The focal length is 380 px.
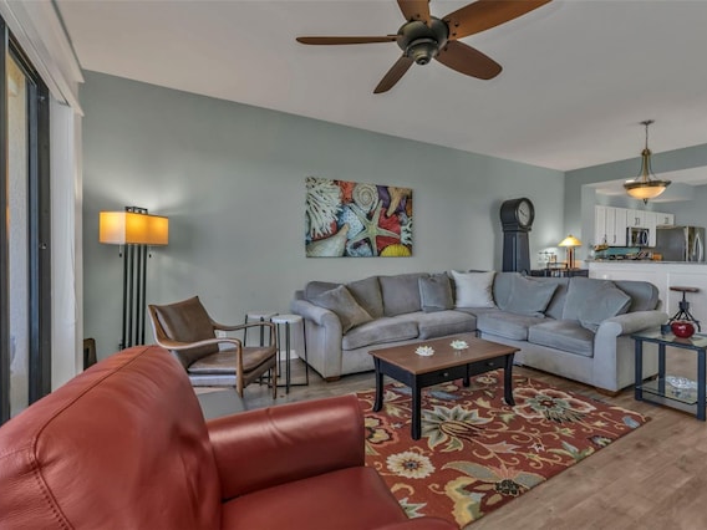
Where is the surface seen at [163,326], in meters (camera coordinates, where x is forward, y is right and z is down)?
(2.67, -1.30, 0.42)

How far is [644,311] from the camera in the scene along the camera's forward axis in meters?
3.24

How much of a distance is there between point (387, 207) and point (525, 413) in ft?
9.63

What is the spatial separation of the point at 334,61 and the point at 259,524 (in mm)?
3033

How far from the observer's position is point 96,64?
10.4 ft

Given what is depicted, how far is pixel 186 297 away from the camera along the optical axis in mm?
3748

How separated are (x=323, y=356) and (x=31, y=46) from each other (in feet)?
9.02

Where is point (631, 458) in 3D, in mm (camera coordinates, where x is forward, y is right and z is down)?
(2113, 1585, 1102)

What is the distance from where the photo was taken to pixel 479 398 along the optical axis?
9.82 feet

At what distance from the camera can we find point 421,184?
205 inches

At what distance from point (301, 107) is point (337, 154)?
73 centimetres

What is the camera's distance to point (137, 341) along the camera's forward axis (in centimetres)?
340

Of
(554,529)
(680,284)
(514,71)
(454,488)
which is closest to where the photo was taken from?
(554,529)

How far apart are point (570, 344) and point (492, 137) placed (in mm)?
2875

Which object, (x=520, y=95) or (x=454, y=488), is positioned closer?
(x=454, y=488)

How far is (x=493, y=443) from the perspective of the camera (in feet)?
7.58

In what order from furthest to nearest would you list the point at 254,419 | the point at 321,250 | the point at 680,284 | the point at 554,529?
the point at 680,284, the point at 321,250, the point at 554,529, the point at 254,419

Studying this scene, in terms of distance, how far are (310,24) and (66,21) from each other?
63.7 inches

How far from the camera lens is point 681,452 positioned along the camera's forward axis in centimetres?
215

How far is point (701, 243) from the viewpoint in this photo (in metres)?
7.56

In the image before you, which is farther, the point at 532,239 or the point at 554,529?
the point at 532,239

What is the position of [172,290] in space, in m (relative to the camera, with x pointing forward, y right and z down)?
(3.70, -1.72, 0.24)

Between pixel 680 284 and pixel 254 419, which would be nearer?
pixel 254 419
